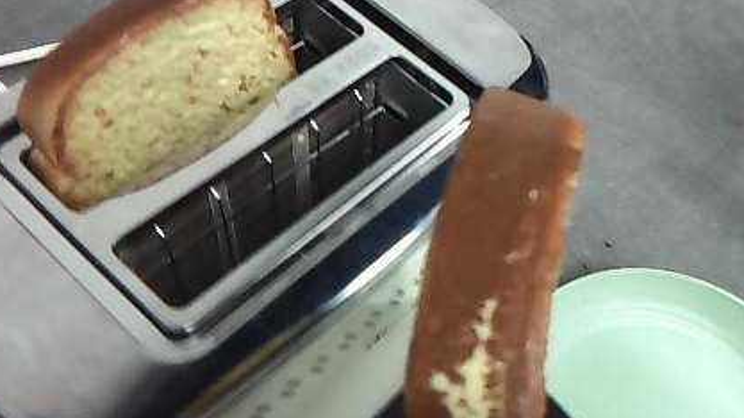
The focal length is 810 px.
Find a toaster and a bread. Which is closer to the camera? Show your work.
Toaster: at (184, 342), depth ≈ 26.2 cm
Bread: at (165, 74), depth ≈ 29.6 cm
Comparison: 26.2 < 29.6
Closer: toaster
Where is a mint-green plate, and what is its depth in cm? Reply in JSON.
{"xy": [696, 395], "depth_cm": 48.0}
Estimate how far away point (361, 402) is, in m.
0.392
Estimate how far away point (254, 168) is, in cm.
32.4
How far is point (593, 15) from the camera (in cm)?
66.4
